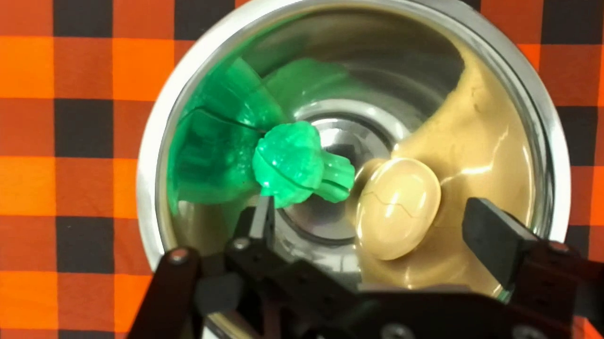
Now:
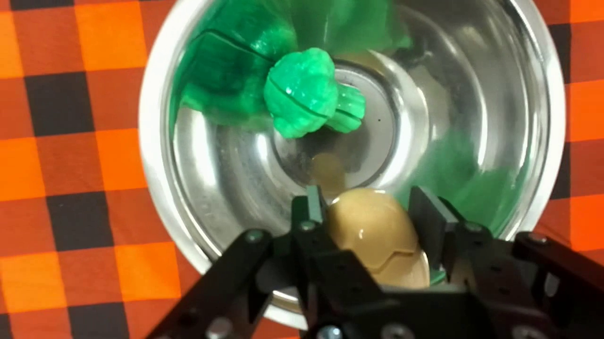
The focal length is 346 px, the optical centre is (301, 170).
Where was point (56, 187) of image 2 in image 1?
[67, 208]
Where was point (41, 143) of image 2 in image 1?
[60, 163]
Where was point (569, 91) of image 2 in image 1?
[591, 174]
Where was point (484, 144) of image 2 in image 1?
hidden
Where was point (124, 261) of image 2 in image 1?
[122, 290]
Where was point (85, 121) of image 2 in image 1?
[106, 147]
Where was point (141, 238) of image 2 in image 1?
[142, 269]
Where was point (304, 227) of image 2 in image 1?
on the gripper
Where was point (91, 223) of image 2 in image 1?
[96, 248]
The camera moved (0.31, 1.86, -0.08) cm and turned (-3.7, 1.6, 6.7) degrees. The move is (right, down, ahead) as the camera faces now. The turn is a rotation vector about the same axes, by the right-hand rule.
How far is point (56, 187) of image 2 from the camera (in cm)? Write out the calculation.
Match in image 1: (67, 208)
Lens distortion: small
Without the rotation = (67, 208) rotated by (3.7, -1.6, -6.7) degrees = (59, 214)
Disparity in y = 214 - 187 = 27 px
Pixels from centre = 214 - 170 = 44 px
Depth = (focal length * move down - pixels from centre * move ahead) / disparity = (346 * 1.86 - 44 * (-0.08)) / 27 = (643.56 - (-3.52)) / 27 = 647.08 / 27 = 24.0 cm
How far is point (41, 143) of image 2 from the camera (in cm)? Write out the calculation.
Match in image 1: (60, 163)
Lens distortion: small
Without the rotation = (60, 163) rotated by (3.7, -1.6, -6.7) degrees = (45, 170)
Disparity in y = 170 - 143 = 27 px
Pixels from centre = 170 - 170 = 0 px
Depth = (focal length * move down - pixels from centre * move ahead) / disparity = (346 * 1.86 - 0 * (-0.08)) / 27 = (643.56 - 0) / 27 = 643.56 / 27 = 23.8 cm
